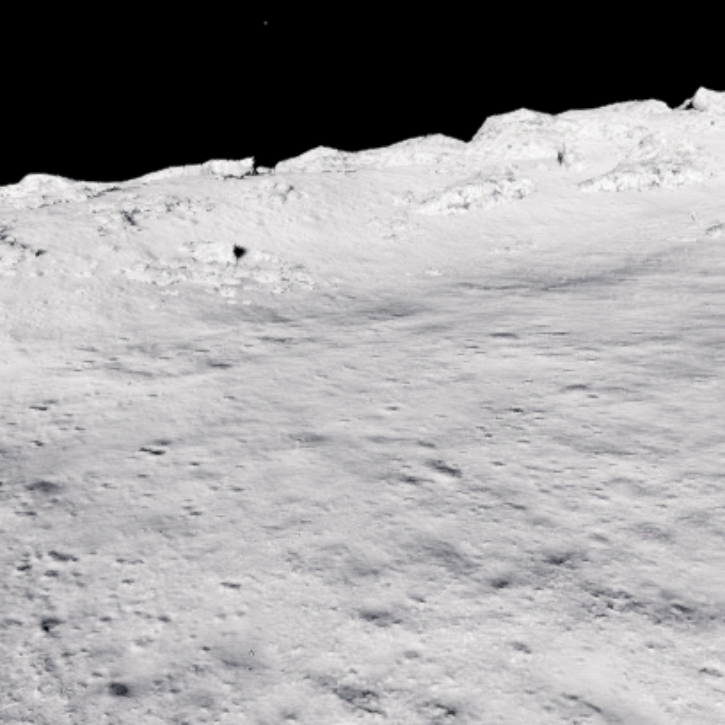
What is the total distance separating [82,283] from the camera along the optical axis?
107 feet

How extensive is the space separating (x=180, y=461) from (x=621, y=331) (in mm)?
16566

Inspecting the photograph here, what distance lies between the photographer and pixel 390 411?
57.7 ft

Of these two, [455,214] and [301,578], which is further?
[455,214]

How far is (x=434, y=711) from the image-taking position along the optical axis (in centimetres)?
878

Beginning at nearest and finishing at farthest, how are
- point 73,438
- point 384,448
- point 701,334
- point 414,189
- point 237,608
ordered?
1. point 237,608
2. point 384,448
3. point 73,438
4. point 701,334
5. point 414,189

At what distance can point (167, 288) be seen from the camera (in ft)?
107

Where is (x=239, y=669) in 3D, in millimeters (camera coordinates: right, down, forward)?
(-1866, 4736, 9777)

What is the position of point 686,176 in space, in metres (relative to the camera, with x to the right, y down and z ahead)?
(29.22, -16.71, 46.97)

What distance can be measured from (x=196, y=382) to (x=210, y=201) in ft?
91.2

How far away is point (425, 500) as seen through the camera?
13299mm

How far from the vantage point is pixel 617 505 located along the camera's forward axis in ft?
41.1

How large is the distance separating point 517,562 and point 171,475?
885cm

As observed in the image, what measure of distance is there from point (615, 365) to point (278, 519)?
12364mm

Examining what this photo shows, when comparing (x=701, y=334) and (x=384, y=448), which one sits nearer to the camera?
(x=384, y=448)

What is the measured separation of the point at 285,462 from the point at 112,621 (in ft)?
17.6

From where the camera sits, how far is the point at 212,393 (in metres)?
20.3

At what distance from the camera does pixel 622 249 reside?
37.4 metres

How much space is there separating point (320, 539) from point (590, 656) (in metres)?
5.55

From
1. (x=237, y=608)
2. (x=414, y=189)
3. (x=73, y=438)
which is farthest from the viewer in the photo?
(x=414, y=189)

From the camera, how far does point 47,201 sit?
1747 inches

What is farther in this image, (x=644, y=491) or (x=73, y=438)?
(x=73, y=438)

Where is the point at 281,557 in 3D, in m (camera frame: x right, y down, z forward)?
(-1.53, 3.78, 12.03)
